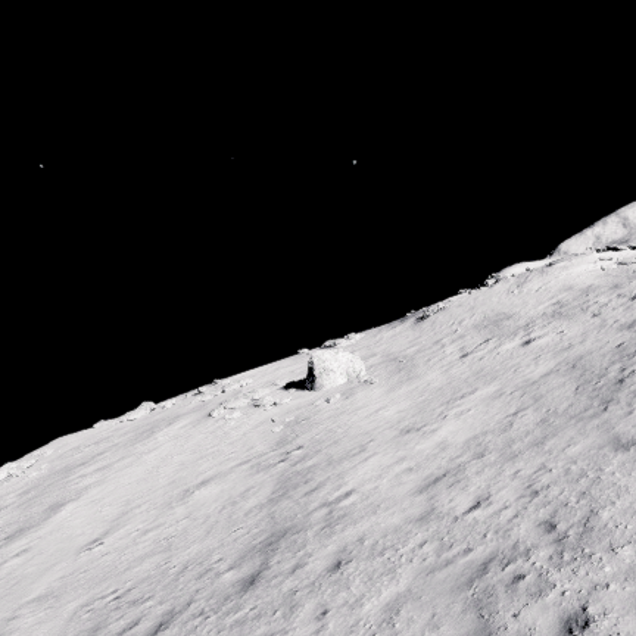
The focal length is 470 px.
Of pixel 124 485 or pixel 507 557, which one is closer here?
pixel 507 557

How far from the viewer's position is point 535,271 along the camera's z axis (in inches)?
1507

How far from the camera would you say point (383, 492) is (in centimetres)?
1274

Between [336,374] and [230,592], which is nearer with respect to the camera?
[230,592]

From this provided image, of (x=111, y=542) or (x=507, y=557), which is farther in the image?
(x=111, y=542)

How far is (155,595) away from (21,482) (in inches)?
831

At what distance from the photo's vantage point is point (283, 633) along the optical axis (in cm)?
851

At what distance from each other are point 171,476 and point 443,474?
516 inches

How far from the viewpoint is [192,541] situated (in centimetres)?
1425

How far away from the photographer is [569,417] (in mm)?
12639

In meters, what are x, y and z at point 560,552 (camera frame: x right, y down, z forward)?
(3.58, 3.49, 7.64)

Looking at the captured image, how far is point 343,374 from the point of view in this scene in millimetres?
27470

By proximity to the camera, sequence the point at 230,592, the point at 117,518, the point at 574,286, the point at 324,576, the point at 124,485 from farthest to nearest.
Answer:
the point at 574,286 → the point at 124,485 → the point at 117,518 → the point at 230,592 → the point at 324,576

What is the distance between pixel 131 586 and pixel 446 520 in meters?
8.61

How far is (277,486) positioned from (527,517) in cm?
898

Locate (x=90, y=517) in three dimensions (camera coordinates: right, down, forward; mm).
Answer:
(-9296, 8073, 19108)

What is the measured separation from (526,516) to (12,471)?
3171cm

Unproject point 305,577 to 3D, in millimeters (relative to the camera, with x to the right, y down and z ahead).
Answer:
(-310, 5269, 10025)

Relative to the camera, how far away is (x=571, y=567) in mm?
7217

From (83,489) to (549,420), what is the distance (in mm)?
20794

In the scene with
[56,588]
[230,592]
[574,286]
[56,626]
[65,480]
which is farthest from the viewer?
[574,286]

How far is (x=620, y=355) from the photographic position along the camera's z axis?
15.7m

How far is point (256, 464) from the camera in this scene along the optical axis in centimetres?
1884
